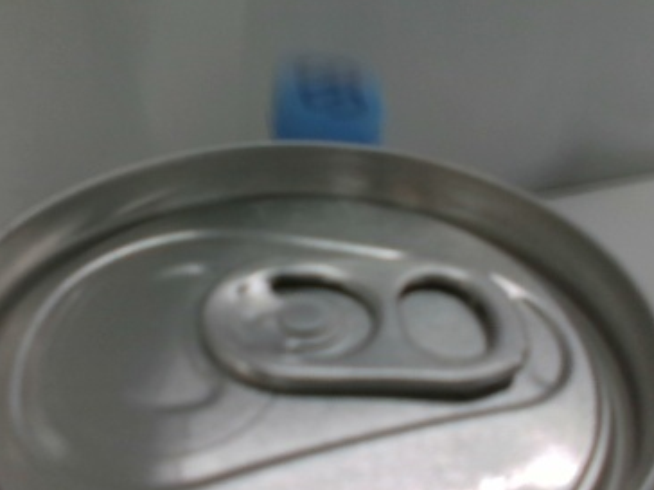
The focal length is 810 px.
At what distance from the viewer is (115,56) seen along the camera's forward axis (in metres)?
0.300

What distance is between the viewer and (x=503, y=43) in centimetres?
40.7

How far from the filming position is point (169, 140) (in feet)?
1.104

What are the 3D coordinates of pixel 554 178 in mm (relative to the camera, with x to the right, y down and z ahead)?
(139, -41, 500)

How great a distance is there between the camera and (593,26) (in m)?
0.434

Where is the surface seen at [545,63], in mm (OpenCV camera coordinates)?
(116, -96, 432)

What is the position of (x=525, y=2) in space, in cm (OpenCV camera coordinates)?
(9.6, -11.8, 39.7)

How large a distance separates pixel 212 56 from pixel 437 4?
0.109 meters

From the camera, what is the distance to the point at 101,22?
0.948 feet

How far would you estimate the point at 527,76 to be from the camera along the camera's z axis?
0.431m

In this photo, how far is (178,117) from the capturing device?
1.087 ft

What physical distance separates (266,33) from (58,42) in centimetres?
8.3

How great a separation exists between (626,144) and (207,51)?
31.0 cm

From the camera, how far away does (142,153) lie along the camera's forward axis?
1.097 feet

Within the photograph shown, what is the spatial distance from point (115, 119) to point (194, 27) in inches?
1.85

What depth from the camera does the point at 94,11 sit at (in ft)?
0.936
